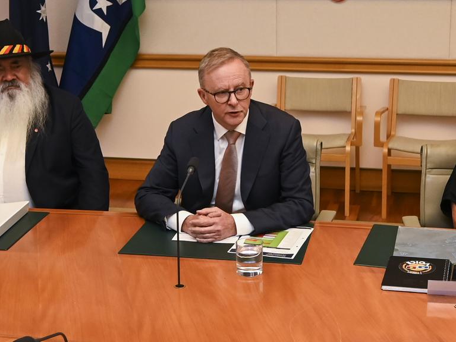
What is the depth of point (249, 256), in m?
2.301
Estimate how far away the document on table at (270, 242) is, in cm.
256.1
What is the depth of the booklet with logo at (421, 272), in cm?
227.0
